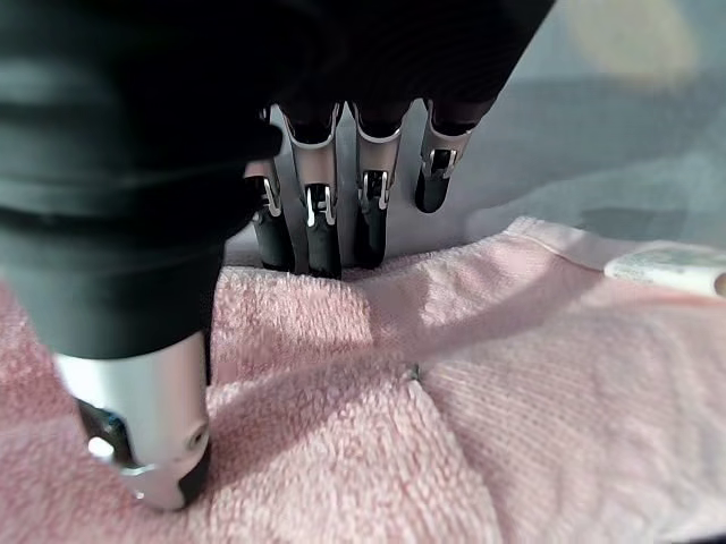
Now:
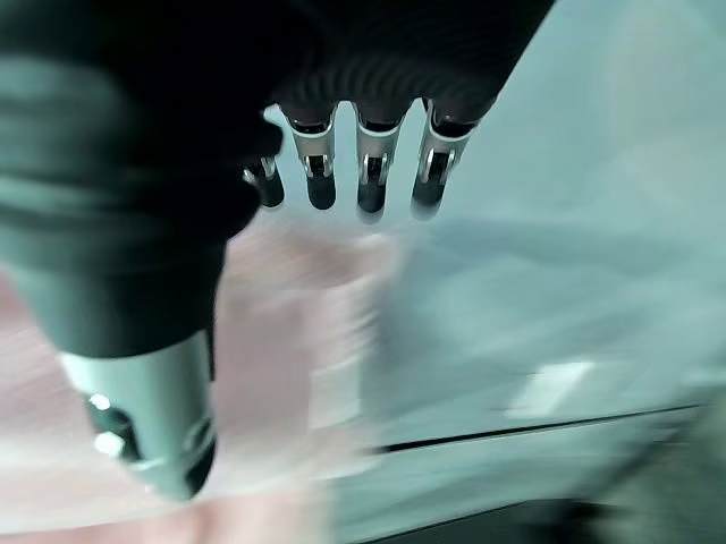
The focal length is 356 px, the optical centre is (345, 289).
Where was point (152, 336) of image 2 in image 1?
on the gripper
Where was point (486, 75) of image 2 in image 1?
on the gripper
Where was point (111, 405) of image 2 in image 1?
on the gripper
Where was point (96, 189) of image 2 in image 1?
on the gripper
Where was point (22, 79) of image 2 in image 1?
on the gripper
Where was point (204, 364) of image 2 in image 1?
on the gripper
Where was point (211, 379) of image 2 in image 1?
on the gripper
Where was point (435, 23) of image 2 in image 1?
on the gripper
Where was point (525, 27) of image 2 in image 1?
on the gripper
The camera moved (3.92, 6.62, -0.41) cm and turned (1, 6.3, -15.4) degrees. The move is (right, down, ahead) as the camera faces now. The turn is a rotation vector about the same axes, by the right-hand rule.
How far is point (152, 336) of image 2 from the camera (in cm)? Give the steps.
Match in image 1: it moves with the camera, so can't triangulate
Estimated depth ≈ 6.8 cm
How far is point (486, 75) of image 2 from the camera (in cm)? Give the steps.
Match in image 1: it moves with the camera, so can't triangulate
Estimated depth ≈ 8.0 cm
